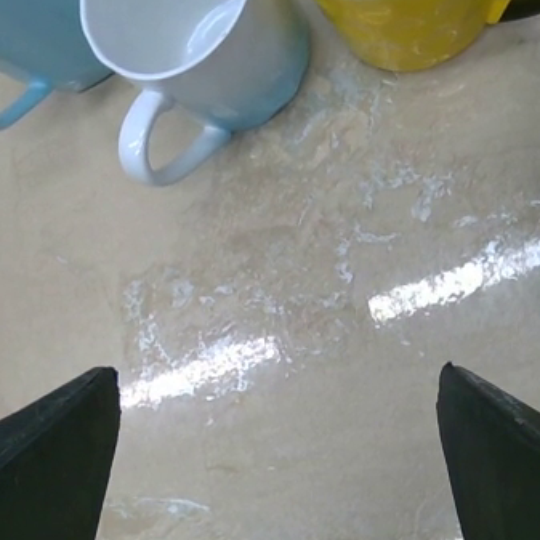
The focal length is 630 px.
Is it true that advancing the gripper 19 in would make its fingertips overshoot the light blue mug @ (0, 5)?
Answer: yes
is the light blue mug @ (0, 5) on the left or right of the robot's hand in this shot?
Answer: left
